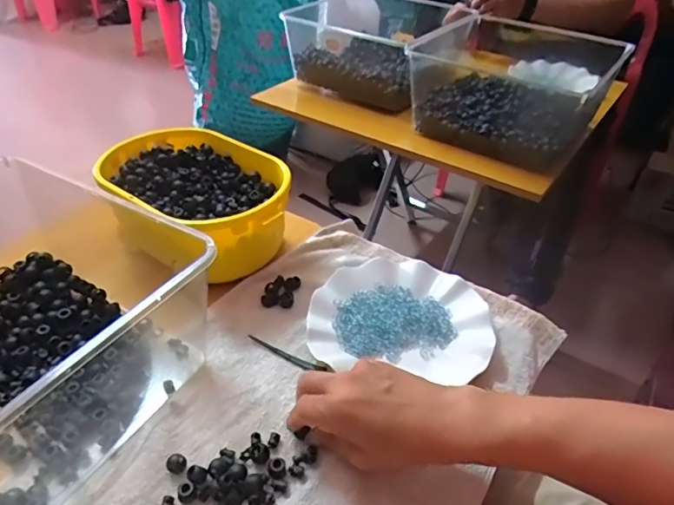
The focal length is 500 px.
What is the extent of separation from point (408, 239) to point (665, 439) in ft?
4.035

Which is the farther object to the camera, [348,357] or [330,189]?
[330,189]

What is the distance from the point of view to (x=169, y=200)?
588mm

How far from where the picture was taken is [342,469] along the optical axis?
1.319 ft

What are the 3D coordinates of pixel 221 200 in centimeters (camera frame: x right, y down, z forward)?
(-13.7, -6.2, 59.7)

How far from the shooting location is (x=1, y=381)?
45.9 cm

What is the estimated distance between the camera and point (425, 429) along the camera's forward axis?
36.4 cm

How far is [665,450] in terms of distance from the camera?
1.119 feet

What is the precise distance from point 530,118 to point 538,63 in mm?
356

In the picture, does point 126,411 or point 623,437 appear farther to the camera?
point 126,411

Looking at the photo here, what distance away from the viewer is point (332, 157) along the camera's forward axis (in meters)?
1.791

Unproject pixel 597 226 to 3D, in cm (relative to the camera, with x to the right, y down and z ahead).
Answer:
(83.9, -8.5, 161.6)

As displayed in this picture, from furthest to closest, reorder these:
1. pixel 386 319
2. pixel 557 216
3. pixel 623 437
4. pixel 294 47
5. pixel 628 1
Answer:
pixel 557 216 → pixel 628 1 → pixel 294 47 → pixel 386 319 → pixel 623 437

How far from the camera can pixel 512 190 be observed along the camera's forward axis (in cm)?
79.9

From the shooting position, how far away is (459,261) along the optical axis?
1.573 metres

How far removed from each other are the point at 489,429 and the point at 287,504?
0.163m

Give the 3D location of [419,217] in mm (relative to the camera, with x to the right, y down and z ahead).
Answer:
(248, -105, 1500)

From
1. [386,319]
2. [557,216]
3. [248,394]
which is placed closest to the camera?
[248,394]

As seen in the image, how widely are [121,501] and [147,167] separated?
0.372 meters

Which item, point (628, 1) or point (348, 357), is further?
point (628, 1)

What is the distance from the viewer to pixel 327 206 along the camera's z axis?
1.603 metres

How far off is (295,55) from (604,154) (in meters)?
1.014

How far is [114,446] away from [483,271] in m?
1.333
